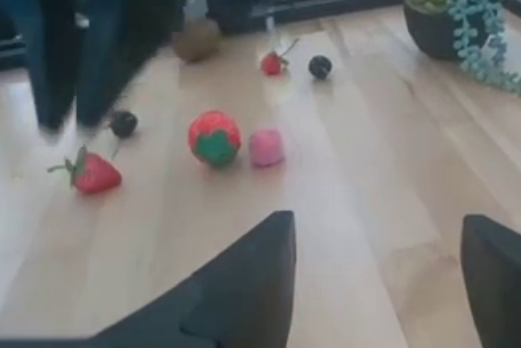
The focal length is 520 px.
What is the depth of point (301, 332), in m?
0.274
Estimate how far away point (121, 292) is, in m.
0.313
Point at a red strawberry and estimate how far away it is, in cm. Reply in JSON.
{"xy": [96, 176], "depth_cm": 40.4}
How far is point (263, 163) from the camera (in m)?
0.413
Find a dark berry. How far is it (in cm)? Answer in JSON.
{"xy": [319, 64], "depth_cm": 54.0}
